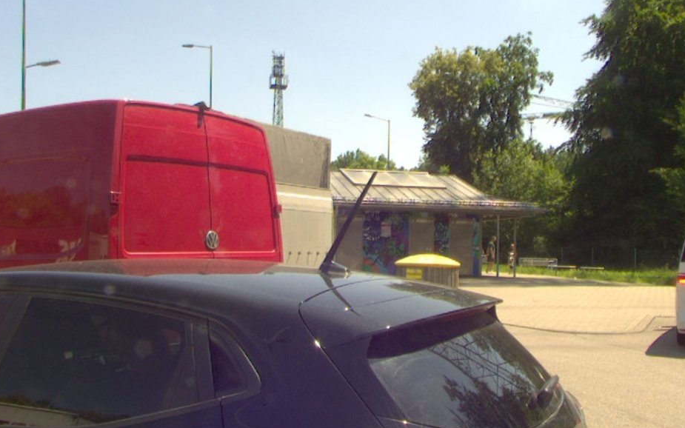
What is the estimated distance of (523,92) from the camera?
209 feet

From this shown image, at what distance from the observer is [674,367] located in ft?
30.0

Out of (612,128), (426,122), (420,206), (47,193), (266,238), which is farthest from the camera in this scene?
(426,122)

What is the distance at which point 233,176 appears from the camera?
5.79 m

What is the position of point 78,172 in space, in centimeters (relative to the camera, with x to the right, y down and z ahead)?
(-185, -27, 510)

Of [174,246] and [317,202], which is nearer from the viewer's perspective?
[174,246]

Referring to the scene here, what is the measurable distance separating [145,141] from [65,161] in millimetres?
599

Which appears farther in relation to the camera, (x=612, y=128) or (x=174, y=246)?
(x=612, y=128)

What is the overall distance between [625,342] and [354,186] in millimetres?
19291

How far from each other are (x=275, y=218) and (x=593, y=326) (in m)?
9.73

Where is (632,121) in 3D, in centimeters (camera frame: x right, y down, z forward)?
(1955, -594, 4959)

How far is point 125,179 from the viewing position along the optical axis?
4.96 metres

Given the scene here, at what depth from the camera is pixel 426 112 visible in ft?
213

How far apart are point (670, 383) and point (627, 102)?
4580 centimetres

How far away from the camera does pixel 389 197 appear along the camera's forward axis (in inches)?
1135

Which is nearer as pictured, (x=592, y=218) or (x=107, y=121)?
(x=107, y=121)

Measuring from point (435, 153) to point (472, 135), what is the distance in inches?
259

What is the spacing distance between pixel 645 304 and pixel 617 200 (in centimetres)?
3518

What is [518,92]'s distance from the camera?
2516 inches

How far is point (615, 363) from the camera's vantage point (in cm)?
940

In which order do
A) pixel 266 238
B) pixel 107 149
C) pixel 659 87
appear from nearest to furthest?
1. pixel 107 149
2. pixel 266 238
3. pixel 659 87

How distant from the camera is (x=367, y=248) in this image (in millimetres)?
29414

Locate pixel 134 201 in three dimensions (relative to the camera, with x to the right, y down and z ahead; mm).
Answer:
(-1439, -83, 5012)
